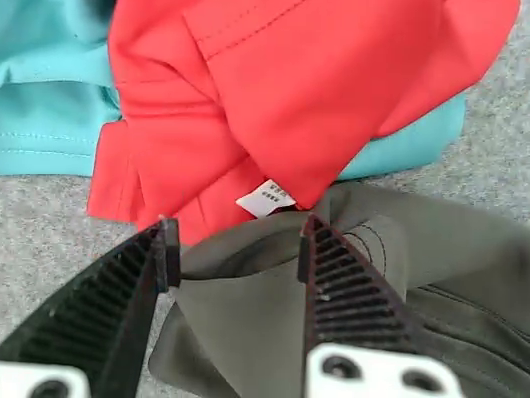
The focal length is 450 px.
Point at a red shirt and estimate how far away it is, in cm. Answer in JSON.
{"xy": [277, 43], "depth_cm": 13.4}
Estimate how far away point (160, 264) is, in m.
0.118
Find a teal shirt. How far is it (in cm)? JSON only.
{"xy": [2, 2], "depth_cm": 14.0}
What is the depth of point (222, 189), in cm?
17.8
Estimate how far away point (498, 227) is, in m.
0.183
